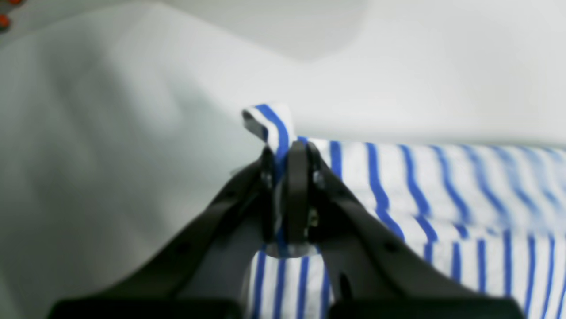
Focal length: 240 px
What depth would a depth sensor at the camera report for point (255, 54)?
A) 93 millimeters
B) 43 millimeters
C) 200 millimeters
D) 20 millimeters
C) 200 millimeters
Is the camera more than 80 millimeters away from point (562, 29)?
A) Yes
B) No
A) Yes
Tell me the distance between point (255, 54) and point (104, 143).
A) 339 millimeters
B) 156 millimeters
B) 156 millimeters
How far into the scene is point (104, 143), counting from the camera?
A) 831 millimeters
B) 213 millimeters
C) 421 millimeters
B) 213 millimeters
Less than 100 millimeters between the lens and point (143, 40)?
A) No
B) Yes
A) No
